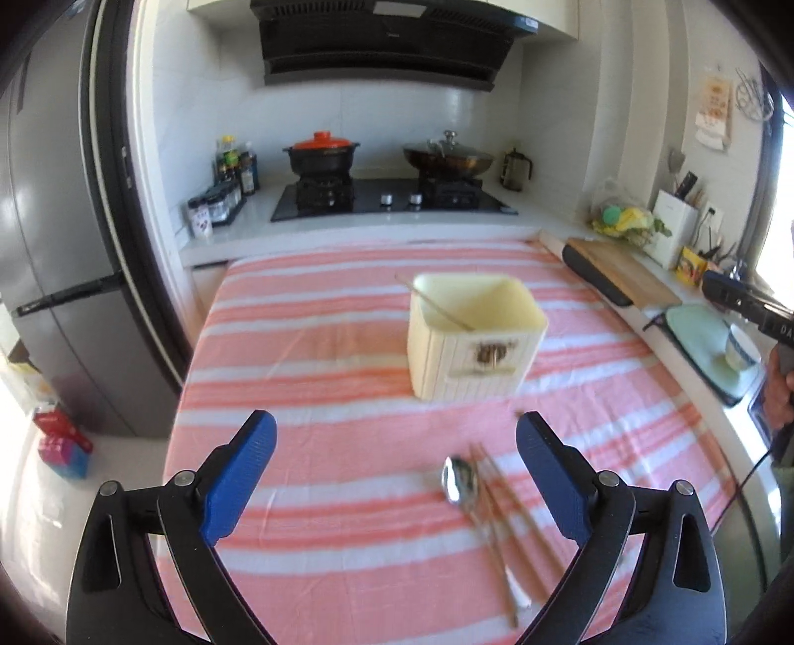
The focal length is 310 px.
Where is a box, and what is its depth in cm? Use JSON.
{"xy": [453, 363], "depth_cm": 35.4}
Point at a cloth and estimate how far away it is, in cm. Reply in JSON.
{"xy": [348, 545], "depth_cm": 25.5}
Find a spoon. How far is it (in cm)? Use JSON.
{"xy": [459, 478], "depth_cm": 30.2}
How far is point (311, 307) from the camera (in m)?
0.550
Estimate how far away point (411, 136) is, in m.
1.085
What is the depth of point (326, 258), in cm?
69.8
